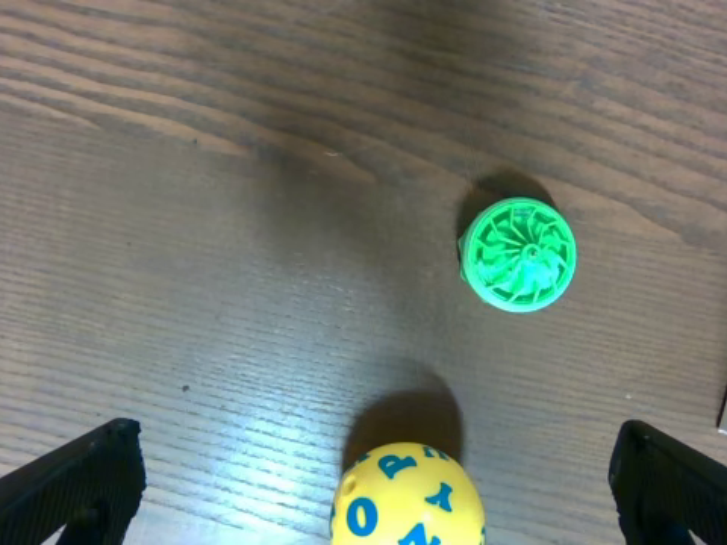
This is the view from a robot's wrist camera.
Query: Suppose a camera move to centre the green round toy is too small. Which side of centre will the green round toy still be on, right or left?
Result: right
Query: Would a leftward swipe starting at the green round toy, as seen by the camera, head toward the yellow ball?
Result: yes
